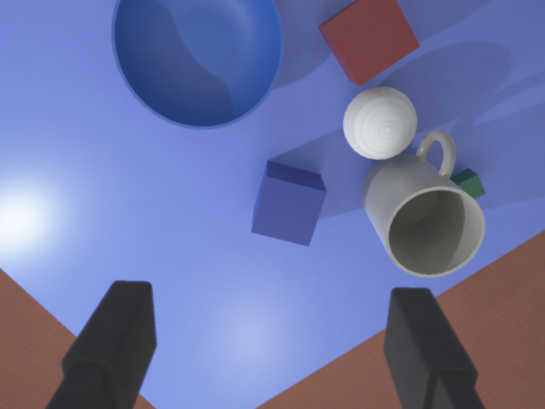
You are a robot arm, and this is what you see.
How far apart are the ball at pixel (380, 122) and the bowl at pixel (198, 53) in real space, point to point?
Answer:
18.2 cm
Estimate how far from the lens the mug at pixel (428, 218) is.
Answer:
48.4 cm
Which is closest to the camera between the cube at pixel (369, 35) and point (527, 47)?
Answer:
the cube at pixel (369, 35)
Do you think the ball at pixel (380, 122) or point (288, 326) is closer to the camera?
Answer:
the ball at pixel (380, 122)
